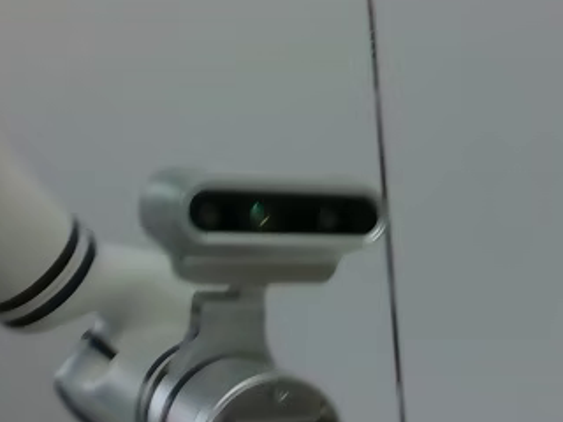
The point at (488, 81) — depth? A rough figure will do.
798 mm
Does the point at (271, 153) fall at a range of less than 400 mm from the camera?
no
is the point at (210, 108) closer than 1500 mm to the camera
yes
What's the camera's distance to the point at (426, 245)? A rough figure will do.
803 mm
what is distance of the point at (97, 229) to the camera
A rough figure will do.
801 mm
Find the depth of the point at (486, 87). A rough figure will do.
798 mm
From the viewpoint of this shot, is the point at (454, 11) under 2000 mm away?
yes
